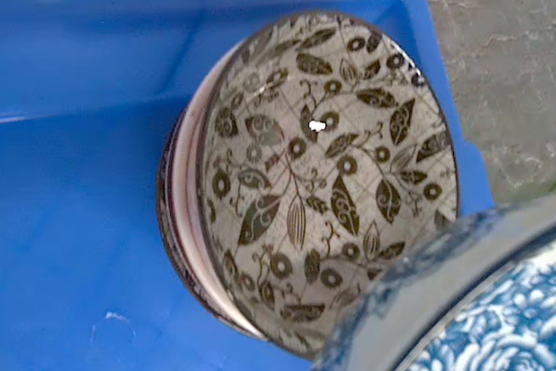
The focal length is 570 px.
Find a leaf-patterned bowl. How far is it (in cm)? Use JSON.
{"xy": [326, 150], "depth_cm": 25.4}
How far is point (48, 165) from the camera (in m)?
0.27
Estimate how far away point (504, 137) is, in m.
0.40
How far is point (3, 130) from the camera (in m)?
0.26
